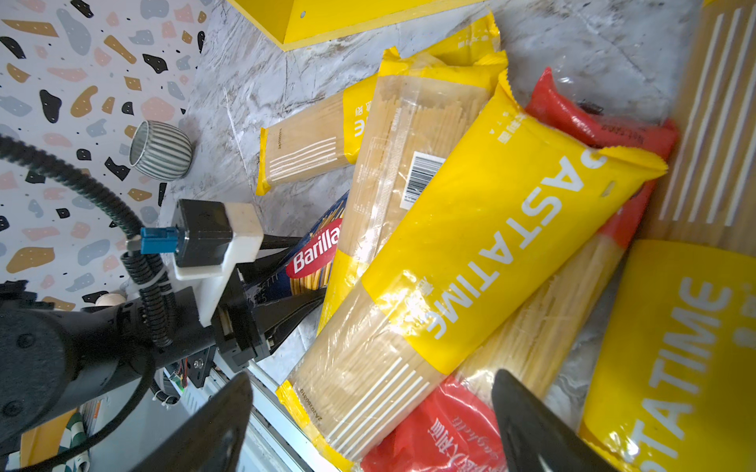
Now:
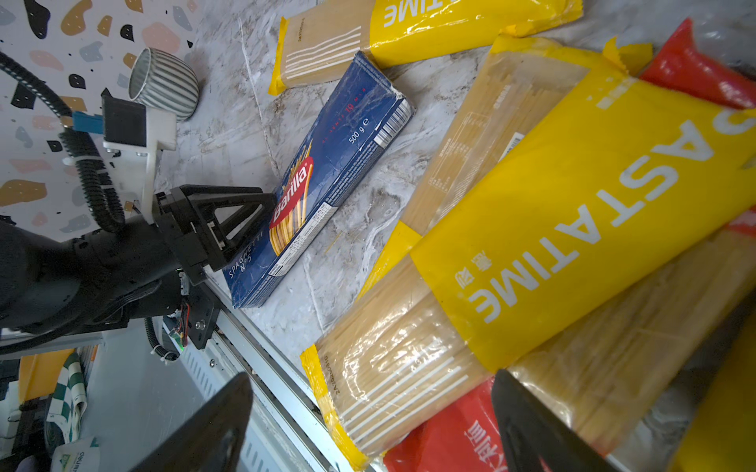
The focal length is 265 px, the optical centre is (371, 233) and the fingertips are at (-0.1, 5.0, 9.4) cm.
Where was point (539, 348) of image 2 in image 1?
[477, 347]
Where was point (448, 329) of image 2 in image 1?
[407, 348]
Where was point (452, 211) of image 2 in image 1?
[390, 239]
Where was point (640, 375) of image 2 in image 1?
[549, 353]
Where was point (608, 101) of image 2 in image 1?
[506, 136]
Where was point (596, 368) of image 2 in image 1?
[519, 354]
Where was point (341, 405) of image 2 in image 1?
[326, 428]
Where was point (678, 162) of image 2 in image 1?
[560, 192]
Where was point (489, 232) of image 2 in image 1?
[427, 260]
